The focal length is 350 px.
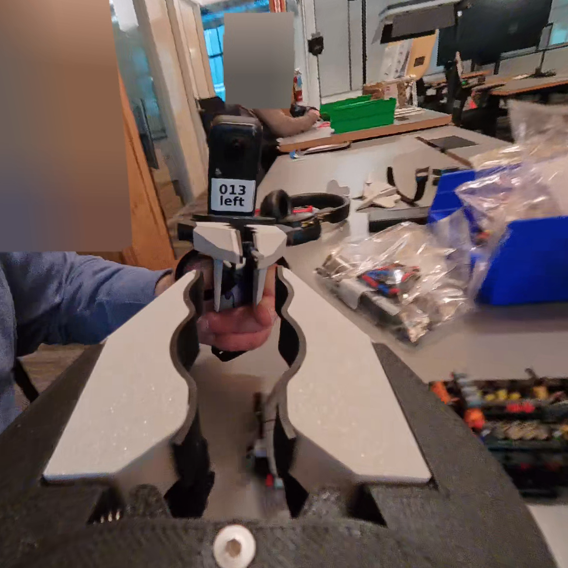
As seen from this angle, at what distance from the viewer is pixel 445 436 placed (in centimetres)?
7.3

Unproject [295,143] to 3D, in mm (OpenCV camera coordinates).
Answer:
(33, -668, 1750)

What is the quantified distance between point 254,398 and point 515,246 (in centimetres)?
29.5

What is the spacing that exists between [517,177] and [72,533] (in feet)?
1.955

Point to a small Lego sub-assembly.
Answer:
(266, 435)

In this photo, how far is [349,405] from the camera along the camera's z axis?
77mm

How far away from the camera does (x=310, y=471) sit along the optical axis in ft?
0.228

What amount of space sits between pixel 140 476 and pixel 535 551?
64 mm

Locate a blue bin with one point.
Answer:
[567,258]

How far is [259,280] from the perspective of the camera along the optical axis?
0.226m

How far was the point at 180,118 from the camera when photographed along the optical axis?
4.422 m

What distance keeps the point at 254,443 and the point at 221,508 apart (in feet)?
0.169

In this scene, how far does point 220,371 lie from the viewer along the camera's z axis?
37.5cm

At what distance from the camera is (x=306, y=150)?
66.34 inches

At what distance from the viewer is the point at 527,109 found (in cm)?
37.0

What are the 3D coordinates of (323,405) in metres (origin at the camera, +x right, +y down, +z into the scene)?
(0.008, 0.026, 0.076)
